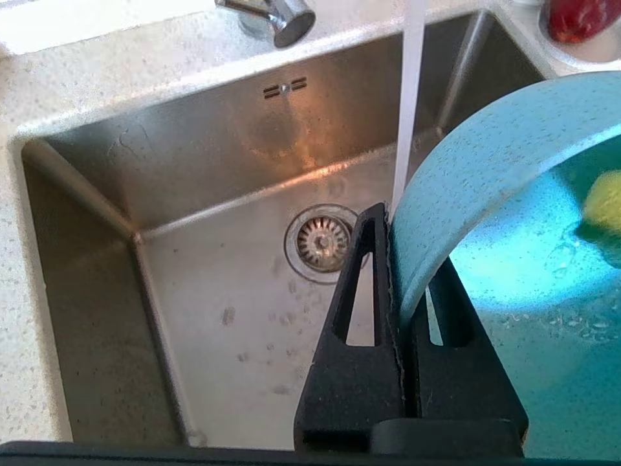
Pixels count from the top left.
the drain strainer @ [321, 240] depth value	59.7 centimetres
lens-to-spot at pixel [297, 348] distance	53.3 centimetres
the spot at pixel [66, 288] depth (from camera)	39.2 centimetres
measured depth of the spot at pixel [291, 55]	44.7 centimetres
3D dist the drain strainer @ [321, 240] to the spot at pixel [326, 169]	11.2 centimetres
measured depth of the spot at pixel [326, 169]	63.6 centimetres
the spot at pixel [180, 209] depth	59.9 centimetres
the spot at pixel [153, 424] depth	44.3 centimetres
